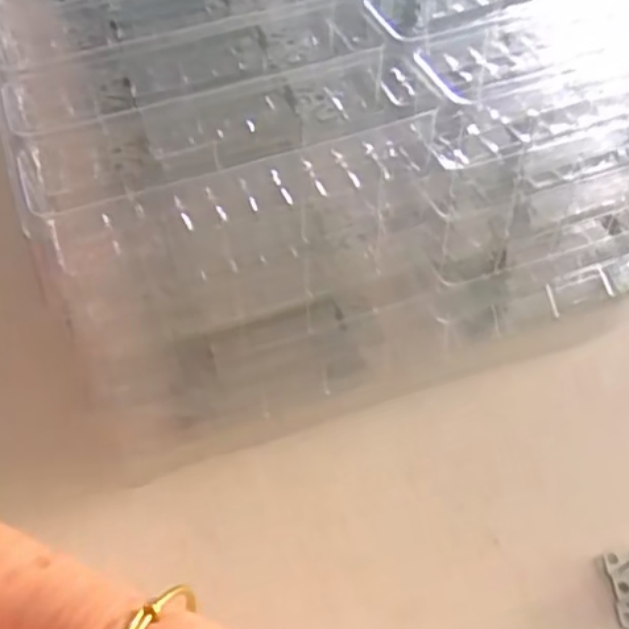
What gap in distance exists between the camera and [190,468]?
37.1 cm

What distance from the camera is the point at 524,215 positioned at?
376mm

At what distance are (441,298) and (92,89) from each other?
8.05 inches

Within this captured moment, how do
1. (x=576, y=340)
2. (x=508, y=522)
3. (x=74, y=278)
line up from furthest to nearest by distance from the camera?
(x=576, y=340) > (x=508, y=522) > (x=74, y=278)

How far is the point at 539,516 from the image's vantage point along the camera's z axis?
0.344 m

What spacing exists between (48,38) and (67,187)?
0.400ft

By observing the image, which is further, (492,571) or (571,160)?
(571,160)

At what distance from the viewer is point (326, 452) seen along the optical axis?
37.5cm

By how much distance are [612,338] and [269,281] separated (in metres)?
0.198

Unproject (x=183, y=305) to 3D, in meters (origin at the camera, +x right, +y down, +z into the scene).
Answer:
(-0.057, -0.004, 0.327)

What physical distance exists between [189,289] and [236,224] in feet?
0.121

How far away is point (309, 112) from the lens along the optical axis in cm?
34.7

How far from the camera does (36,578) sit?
0.856 feet

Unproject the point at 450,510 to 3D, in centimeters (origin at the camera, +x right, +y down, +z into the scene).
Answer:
(6.3, 9.2, 34.8)

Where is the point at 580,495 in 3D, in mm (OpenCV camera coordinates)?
(125, 86, 353)

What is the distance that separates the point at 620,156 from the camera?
1.199ft

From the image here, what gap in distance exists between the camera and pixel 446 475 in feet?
1.180

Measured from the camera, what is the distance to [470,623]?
313mm

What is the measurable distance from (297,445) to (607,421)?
0.158m

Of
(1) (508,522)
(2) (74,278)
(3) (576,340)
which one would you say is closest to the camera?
(2) (74,278)

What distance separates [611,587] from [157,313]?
0.228m

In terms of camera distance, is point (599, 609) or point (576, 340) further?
point (576, 340)

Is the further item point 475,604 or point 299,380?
point 299,380
